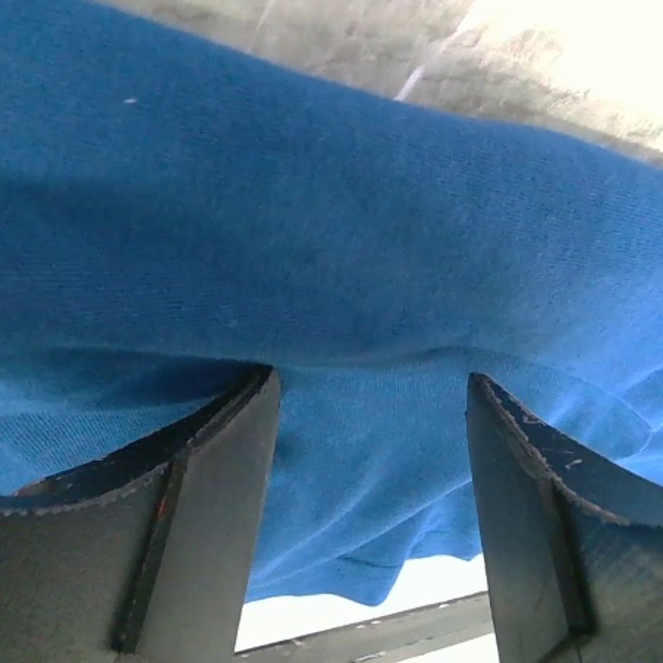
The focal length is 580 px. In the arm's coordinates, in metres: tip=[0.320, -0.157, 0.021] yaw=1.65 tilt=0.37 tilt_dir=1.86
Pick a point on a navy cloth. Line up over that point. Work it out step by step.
Navy cloth: at (166, 209)
Spot straight below the gripper: (371, 382)
Offset right in the picture ~ -0.033 m
Offset up in the picture ~ 0.071 m
Picture right, in the arm's axes = (cos(yaw), sin(yaw)) = (cos(1.65), sin(1.65)) = (-0.079, 0.997)
Picture up, in the arm's axes = (-sin(yaw), cos(yaw)) = (-0.997, -0.079)
Move = offset right * picture right + offset up * picture up = -0.033 * (-0.079, 0.997) + 0.071 * (-0.997, -0.079) = (-0.068, -0.039) m
Target = tip + move = (0.320, -0.157) + (-0.068, -0.039) = (0.252, -0.196) m
Length of the move = sqrt((-0.068)**2 + (-0.039)**2) = 0.078 m
Lined up to begin with (within 0.02 m)? 0.078 >= 0.02, so no
